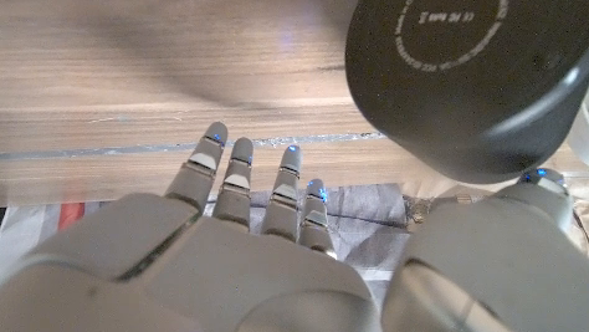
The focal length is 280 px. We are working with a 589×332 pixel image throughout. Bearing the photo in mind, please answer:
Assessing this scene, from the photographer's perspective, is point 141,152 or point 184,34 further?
point 141,152

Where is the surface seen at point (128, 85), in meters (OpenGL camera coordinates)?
(-0.110, 0.049, -0.189)

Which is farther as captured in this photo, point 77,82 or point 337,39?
point 77,82

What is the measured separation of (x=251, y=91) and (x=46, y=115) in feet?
0.522

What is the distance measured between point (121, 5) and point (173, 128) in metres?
0.132

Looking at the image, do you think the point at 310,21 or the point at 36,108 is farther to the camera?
the point at 36,108

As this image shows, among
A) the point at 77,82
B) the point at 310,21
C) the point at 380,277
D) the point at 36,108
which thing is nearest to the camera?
the point at 310,21

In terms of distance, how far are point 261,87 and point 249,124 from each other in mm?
61

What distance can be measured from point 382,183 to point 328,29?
43.9 cm

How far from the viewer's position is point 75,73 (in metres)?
0.175

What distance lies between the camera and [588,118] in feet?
0.550

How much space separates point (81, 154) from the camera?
300 millimetres

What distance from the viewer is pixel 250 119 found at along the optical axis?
0.247 meters

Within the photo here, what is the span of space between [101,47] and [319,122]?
6.60 inches

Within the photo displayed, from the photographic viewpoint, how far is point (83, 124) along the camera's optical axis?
0.237m

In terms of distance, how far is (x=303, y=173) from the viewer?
432mm

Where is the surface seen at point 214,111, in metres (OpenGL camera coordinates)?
(-0.065, 0.041, -0.228)

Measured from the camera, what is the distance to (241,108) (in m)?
0.227

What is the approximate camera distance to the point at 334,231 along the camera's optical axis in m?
0.540

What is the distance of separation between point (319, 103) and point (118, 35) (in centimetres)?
13.9

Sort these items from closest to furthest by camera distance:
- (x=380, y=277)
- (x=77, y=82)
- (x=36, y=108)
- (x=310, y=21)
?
(x=310, y=21)
(x=77, y=82)
(x=36, y=108)
(x=380, y=277)

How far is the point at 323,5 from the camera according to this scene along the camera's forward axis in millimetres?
136

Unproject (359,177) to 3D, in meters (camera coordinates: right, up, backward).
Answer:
(0.115, -0.019, -0.484)
